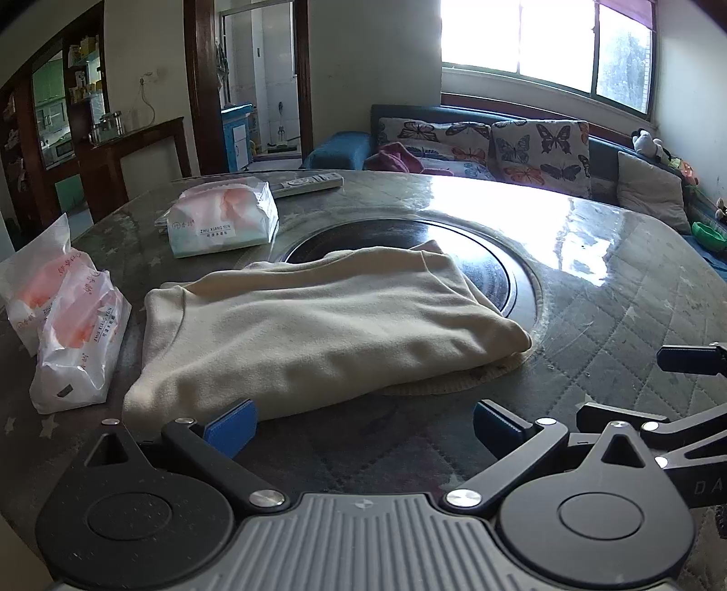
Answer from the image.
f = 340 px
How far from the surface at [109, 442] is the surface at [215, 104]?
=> 100.8 in
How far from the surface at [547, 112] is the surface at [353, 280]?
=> 95.3 in
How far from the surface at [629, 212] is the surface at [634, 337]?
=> 18.5 in
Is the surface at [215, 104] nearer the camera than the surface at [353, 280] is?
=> No
